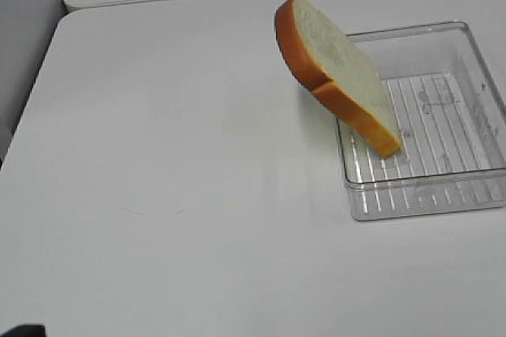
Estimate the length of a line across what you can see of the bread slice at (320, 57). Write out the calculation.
Actual size ≈ 14.4 cm
Endpoints: (276, 12), (400, 137)
Size in the image = √((400 − 276)² + (137 − 12)²) = 176 px
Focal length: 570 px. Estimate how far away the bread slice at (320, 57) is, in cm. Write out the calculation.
Depth = focal length × actual size ÷ size in the image = 570 × 14.4 ÷ 176 = 46.6 cm
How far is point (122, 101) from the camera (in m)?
0.57
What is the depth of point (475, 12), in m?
0.61
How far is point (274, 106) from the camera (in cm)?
54.7
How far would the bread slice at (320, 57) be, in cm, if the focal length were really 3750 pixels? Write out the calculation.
Depth = focal length × actual size ÷ size in the image = 3750 × 14.4 ÷ 176 = 306.8 cm
